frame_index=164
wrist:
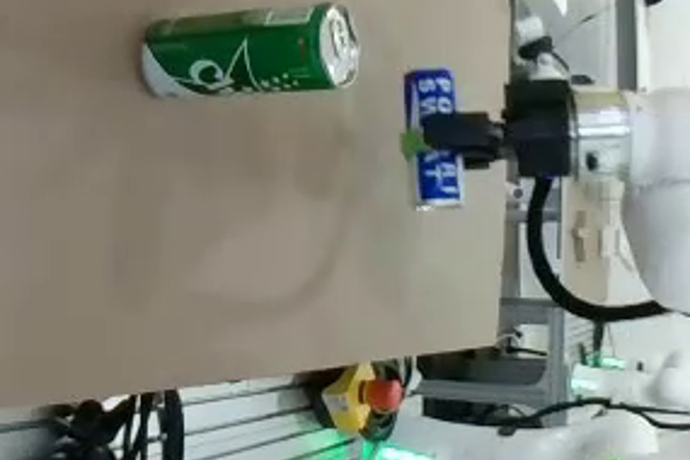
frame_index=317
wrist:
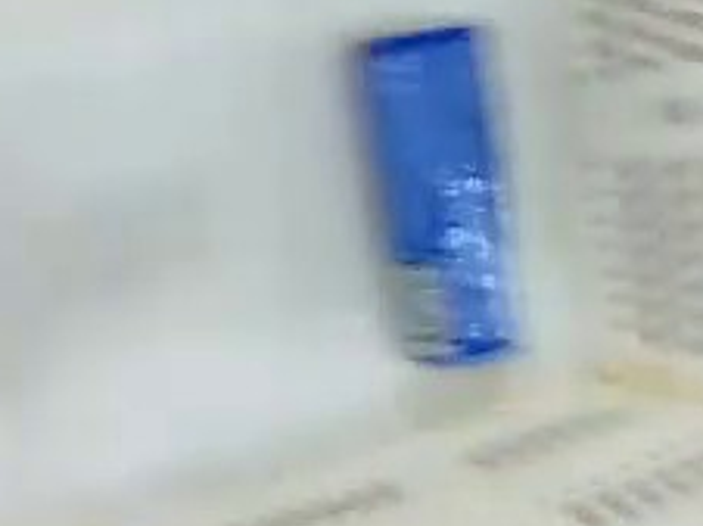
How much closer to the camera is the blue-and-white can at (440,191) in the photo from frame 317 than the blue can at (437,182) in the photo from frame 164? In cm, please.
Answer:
38.5 cm
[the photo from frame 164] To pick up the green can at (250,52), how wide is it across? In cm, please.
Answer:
Around 5.0 cm
